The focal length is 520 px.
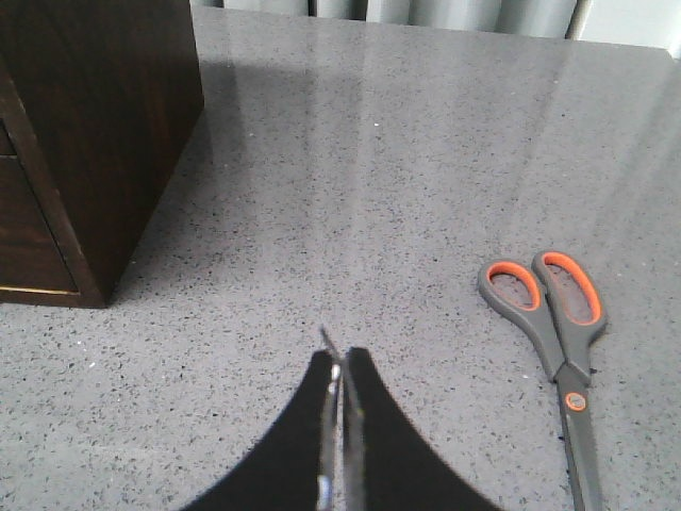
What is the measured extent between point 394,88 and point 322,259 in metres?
0.264

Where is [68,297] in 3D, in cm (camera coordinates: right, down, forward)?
(-16.9, 3.3, 32.2)

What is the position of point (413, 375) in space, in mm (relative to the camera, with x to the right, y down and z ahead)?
(40, 77, 306)

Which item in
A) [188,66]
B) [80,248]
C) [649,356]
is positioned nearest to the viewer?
[80,248]

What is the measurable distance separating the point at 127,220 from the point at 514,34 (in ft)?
1.780

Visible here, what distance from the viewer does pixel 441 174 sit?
449mm

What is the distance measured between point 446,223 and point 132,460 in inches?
10.40

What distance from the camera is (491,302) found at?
1.127 feet

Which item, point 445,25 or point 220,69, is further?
point 445,25

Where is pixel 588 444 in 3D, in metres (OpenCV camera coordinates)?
(0.128, 0.105, 0.275)

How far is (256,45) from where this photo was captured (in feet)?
2.008

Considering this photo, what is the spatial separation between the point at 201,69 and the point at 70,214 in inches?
13.05

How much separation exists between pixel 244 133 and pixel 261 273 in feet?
0.574

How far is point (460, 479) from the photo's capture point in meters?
0.068

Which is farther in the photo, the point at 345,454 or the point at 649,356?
the point at 649,356

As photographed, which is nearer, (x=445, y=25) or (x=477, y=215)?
(x=477, y=215)

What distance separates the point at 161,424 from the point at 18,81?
17.9 centimetres

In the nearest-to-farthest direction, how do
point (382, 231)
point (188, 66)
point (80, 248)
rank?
point (80, 248) < point (382, 231) < point (188, 66)

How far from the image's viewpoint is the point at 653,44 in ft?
2.125

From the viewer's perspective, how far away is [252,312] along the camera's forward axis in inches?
13.14

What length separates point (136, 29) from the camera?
33.6 centimetres

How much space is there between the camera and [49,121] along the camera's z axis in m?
0.251

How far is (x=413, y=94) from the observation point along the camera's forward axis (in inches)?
21.52
